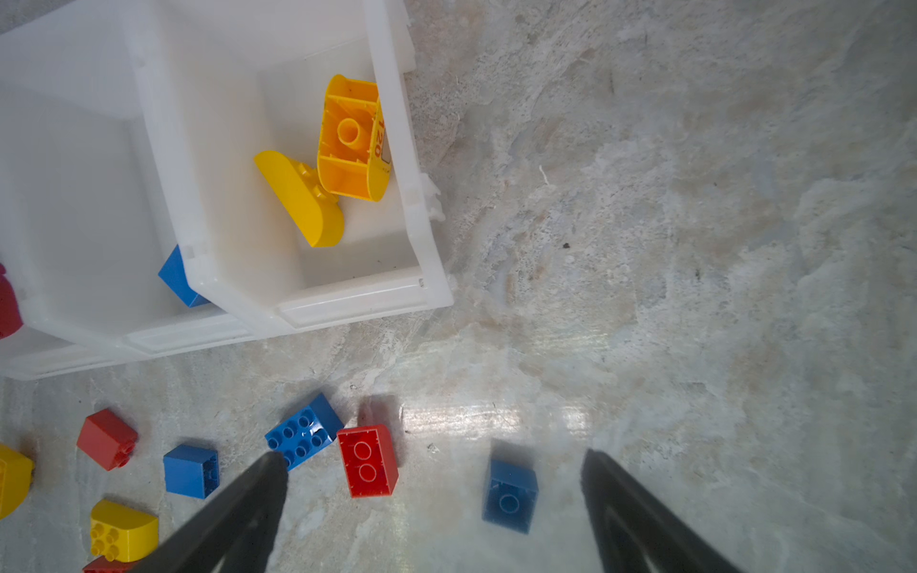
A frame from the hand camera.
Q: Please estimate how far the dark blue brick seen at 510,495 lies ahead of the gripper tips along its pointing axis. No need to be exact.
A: ~7cm
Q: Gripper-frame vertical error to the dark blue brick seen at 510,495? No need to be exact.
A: Down by 13cm
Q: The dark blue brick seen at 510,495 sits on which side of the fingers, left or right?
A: Right
